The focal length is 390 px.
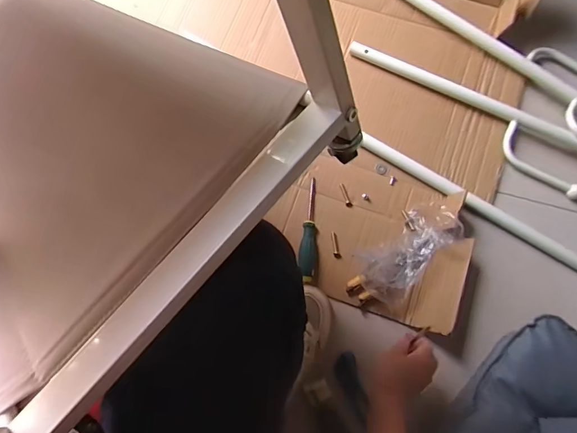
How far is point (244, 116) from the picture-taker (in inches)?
13.01

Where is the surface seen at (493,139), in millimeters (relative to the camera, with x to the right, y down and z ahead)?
(410, -154, 779)

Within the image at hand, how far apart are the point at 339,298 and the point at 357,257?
89 millimetres

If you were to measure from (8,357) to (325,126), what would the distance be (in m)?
0.29

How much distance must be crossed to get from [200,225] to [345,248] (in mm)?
498

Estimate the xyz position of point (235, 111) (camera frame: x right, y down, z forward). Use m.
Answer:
(-0.046, -0.091, 0.338)

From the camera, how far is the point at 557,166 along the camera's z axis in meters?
0.78

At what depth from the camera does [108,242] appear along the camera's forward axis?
0.31 meters

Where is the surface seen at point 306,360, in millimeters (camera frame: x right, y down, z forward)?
(31, 246, 664)

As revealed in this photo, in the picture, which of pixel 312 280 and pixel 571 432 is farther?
pixel 312 280

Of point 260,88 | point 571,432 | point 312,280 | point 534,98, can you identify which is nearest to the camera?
point 260,88

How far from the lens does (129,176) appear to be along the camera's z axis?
34.1 cm

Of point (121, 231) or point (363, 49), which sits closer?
point (121, 231)

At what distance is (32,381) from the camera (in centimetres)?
26.7

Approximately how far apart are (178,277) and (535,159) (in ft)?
2.65

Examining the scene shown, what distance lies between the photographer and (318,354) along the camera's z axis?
26.50 inches

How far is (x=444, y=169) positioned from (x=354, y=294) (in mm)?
317

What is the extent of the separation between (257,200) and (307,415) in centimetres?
52.3

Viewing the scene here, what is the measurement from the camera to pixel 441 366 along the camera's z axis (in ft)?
2.35

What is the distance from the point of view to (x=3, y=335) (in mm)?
296

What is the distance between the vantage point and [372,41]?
84.9cm

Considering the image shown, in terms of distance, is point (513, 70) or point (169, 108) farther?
point (513, 70)

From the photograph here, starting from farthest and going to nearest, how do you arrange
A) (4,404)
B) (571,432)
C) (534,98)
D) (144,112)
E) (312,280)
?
(534,98) > (312,280) > (571,432) > (144,112) > (4,404)
